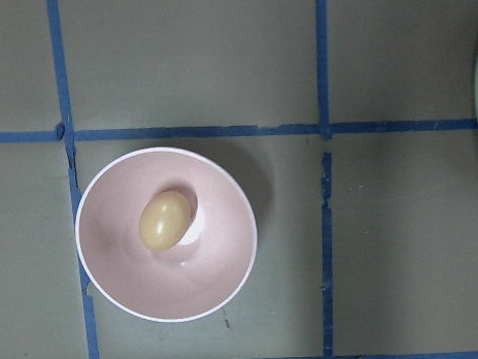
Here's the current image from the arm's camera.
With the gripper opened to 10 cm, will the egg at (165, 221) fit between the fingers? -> Yes
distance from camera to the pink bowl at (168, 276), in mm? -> 452 mm from the camera.
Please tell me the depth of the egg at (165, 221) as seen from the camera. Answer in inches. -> I'd say 16.5 in.
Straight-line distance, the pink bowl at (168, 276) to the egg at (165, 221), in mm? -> About 62 mm apart.
